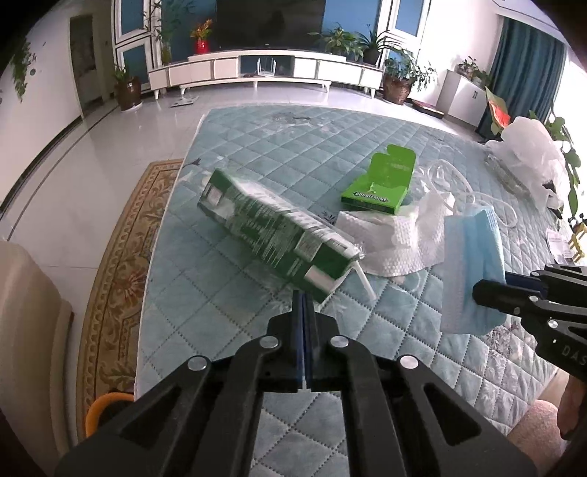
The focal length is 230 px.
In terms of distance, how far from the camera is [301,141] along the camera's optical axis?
1.093ft

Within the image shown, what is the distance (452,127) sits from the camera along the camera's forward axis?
224.3cm

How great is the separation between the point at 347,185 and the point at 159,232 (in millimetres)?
228

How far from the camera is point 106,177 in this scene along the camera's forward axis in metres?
0.975

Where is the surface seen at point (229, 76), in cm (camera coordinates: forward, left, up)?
(181.7, 69.4, 176.7)

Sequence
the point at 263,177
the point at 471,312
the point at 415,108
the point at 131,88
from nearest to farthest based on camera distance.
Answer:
1. the point at 471,312
2. the point at 263,177
3. the point at 131,88
4. the point at 415,108

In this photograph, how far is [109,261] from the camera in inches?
25.90

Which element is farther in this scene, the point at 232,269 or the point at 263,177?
the point at 263,177

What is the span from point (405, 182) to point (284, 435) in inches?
11.87

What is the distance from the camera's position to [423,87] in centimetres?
195.1

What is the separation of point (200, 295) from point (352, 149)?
30.8 cm

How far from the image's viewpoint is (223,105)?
5.426ft

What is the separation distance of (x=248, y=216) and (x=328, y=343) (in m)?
0.114

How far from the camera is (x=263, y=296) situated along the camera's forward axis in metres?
0.176

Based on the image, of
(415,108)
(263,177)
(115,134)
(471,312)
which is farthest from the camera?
(415,108)

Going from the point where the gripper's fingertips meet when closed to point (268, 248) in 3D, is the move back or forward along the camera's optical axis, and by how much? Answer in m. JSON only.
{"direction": "forward", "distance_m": 0.026}

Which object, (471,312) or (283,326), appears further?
(471,312)

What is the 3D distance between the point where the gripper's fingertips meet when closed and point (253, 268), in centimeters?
7.1

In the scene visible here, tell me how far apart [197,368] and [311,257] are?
0.099m

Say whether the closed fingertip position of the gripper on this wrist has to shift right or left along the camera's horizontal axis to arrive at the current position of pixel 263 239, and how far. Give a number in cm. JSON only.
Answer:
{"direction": "left", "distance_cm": 2.2}

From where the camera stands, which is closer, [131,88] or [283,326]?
[283,326]

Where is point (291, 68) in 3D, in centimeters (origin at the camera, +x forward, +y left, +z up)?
(186.2, 3.9, 185.6)

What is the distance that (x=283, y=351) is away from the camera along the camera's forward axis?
76 mm

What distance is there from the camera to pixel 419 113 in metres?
2.256

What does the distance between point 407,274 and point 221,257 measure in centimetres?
17.7

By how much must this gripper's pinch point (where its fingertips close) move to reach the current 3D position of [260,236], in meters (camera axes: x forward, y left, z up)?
(0.029, 0.025, 0.041)

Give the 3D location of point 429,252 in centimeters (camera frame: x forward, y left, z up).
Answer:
(20.6, -13.9, -0.9)
